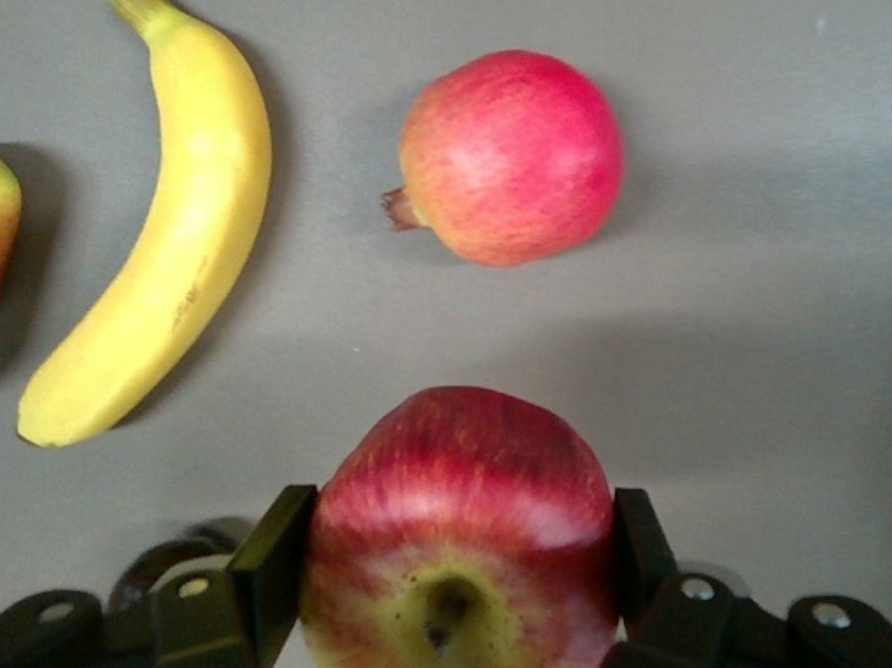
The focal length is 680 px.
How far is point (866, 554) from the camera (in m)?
0.295
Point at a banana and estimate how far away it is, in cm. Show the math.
Pixel: (188, 256)
Opposite edges: (115, 422), (206, 22)
Size in the image = √((206 - 115)² + (422 - 22)²) = 410 px
True size ≈ 16.4 cm
Distance = focal length × true size / size in the image = 680 × 16.4 / 410 = 27.2 cm
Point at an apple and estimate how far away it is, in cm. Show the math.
Pixel: (456, 572)
Opposite edges: (309, 540), (610, 540)
Size in the image = 610 - 309 = 301 px
True size ≈ 6.0 cm
Distance = focal length × true size / size in the image = 680 × 6.0 / 301 = 13.6 cm
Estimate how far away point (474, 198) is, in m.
0.214
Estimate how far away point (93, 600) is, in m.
0.107
